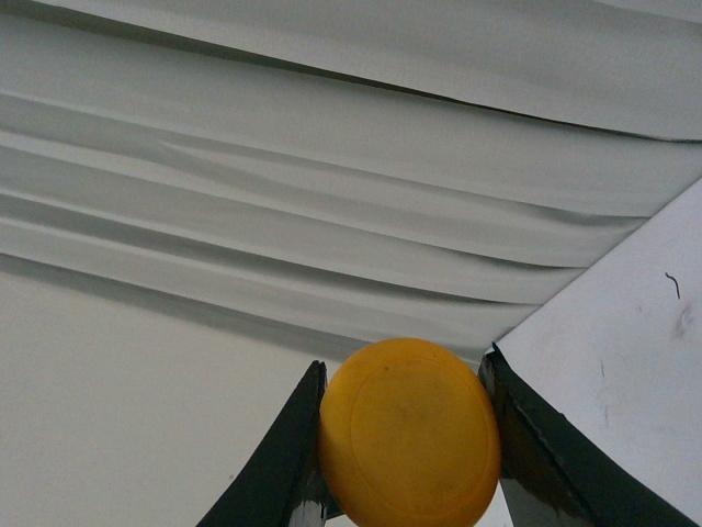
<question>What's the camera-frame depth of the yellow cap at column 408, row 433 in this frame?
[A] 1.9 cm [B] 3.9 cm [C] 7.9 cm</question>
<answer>C</answer>
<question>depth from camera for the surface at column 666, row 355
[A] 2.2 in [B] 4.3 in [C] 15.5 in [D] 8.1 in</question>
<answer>C</answer>
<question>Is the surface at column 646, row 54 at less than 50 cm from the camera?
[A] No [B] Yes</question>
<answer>B</answer>
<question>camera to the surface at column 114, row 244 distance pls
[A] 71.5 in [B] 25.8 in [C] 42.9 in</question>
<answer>B</answer>
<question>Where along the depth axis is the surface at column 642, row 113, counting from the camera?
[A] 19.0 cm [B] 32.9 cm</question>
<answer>B</answer>
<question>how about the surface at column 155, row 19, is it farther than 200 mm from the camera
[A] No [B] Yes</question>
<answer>B</answer>
